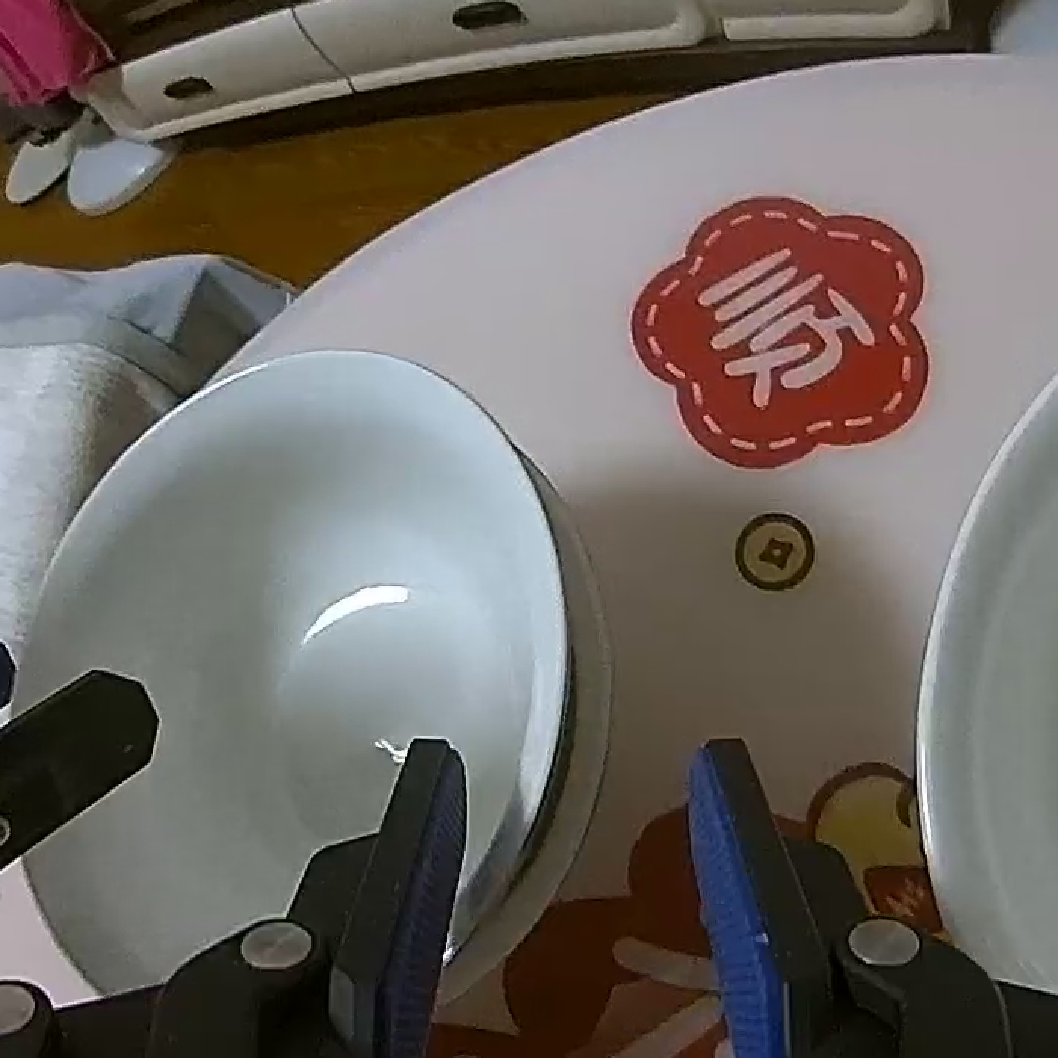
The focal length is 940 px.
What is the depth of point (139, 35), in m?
1.337
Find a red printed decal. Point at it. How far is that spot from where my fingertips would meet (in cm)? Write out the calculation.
Where the fingertips would meet: at (578, 785), depth: about 12.9 cm
Red printed decal: at (785, 340), depth: about 20.7 cm
Ahead = object depth - fingertip depth = 20.7 - 12.9 = 7.8 cm
Right of the fingertips: about 4.8 cm
Down from the fingertips: about -7.9 cm
Straight-line distance = sqrt(ahead^2 + right^2 + down^2) = sqrt(7.8^2 + 4.8^2 + (-7.9)^2) = 12.1 cm
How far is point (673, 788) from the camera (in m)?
0.187
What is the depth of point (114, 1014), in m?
0.070
